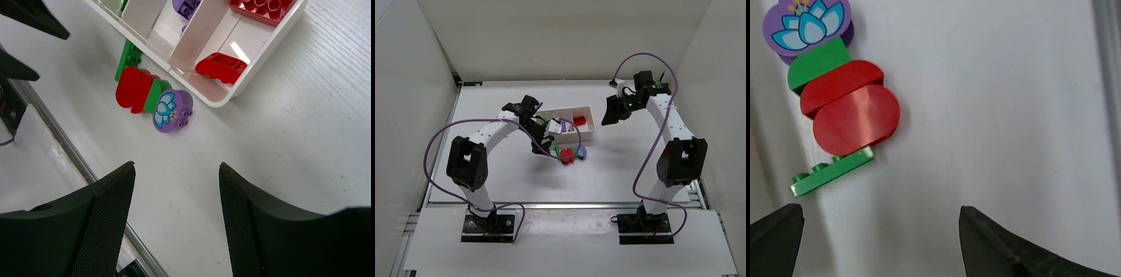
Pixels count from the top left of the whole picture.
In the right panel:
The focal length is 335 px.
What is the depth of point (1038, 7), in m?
0.268
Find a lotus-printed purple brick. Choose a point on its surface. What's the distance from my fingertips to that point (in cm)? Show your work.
Where the fingertips would meet: at (879, 213), depth ≈ 14.9 cm
Lotus-printed purple brick: at (808, 22), depth ≈ 23.0 cm
Forward = object depth − fingertip depth = 23.0 − 14.9 = 8.1 cm
Right of the fingertips ≈ -5.2 cm
Down from the fingertips ≈ -12.4 cm
Distance = √(forward² + right² + down²) = √(8.1² + (-5.2)² + (-12.4)²) = 15.7 cm
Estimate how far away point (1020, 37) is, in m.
0.268
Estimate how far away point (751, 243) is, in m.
0.099
